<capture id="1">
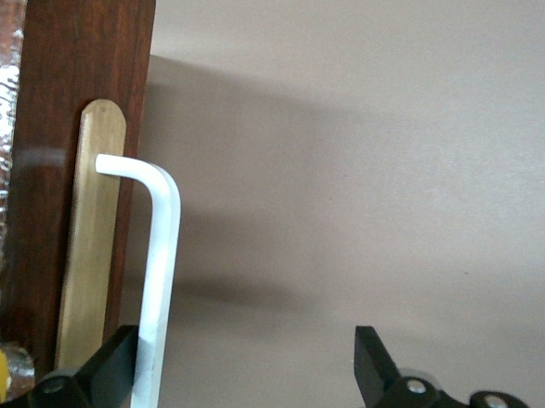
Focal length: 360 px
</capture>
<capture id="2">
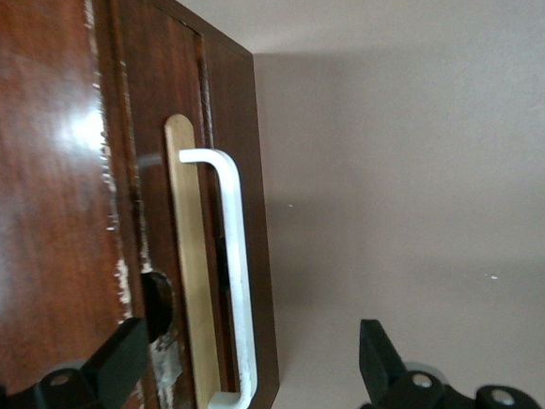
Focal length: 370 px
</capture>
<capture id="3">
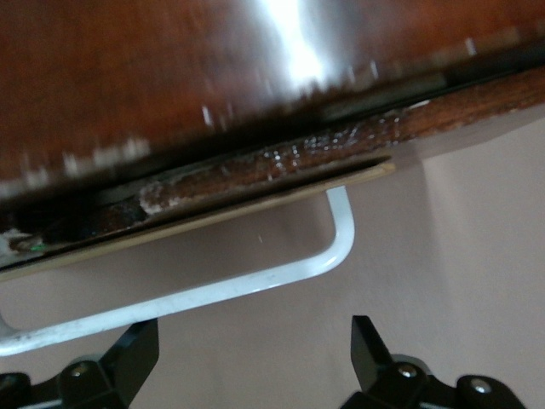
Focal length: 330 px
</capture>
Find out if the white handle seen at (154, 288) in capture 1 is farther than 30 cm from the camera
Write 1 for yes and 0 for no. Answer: 0
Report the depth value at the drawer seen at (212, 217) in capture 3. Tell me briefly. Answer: About 12.6 cm from the camera.
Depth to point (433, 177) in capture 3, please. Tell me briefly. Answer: 27.6 cm or so.
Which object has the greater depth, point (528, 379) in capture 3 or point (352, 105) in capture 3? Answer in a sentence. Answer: The farther one is point (528, 379) in capture 3.
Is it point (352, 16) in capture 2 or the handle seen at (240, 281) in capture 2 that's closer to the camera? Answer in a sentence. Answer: I'd say the handle seen at (240, 281) in capture 2.
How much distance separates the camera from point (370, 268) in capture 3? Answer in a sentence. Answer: Point (370, 268) in capture 3 sits about 27.5 cm away.
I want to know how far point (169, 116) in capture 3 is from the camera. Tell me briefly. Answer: Close to 7.5 cm.
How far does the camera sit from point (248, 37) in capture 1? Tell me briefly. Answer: Depth: 28.1 cm.
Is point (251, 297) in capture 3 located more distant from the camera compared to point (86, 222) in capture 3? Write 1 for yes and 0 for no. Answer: 1
